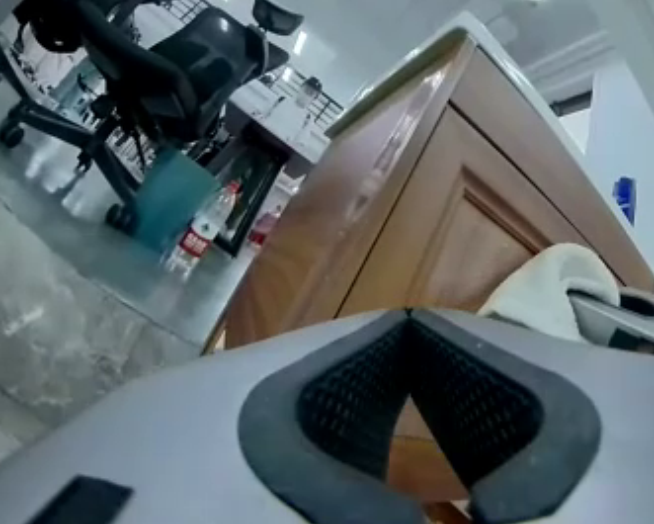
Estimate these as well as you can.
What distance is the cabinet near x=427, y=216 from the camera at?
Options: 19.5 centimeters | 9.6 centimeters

19.5 centimeters

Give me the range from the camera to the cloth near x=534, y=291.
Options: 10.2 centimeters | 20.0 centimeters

20.0 centimeters

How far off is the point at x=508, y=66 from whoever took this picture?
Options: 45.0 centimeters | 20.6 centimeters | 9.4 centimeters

20.6 centimeters

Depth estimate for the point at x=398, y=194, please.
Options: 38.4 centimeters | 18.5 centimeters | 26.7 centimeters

18.5 centimeters

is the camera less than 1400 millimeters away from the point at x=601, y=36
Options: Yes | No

No

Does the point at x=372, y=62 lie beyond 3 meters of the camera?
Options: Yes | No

Yes

